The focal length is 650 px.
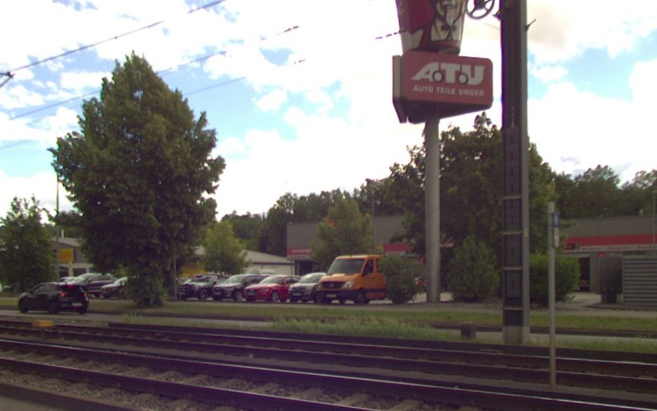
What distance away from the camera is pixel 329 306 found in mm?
29347

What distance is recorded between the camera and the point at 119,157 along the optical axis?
28.2 meters

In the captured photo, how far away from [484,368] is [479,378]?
5.7 inches

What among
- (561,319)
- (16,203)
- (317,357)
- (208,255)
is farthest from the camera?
(208,255)

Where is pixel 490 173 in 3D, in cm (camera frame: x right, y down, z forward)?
(773, -145, 3284)

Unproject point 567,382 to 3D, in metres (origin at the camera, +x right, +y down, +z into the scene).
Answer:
(2.91, 2.11, 8.12)

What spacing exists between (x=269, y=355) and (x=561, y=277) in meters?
5.28

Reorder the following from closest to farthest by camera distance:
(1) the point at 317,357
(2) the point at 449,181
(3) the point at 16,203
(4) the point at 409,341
(1) the point at 317,357 < (4) the point at 409,341 < (2) the point at 449,181 < (3) the point at 16,203

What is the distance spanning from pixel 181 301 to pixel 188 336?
21.4 m

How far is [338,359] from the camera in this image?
1012cm

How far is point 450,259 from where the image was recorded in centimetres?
3191

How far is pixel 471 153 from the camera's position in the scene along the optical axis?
104 ft

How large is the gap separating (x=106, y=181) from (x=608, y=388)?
23.6 m

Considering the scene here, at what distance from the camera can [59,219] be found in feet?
96.1

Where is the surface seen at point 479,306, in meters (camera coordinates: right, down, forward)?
(5.90, 3.89, 26.07)

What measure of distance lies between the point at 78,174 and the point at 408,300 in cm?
1517

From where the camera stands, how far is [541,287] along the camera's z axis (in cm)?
2417

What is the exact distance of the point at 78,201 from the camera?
102 feet

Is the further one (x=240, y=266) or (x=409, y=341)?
(x=240, y=266)

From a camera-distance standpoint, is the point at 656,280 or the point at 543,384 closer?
the point at 543,384

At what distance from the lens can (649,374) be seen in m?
9.01

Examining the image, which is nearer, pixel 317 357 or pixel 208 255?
pixel 317 357

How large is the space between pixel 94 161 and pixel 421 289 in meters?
14.8
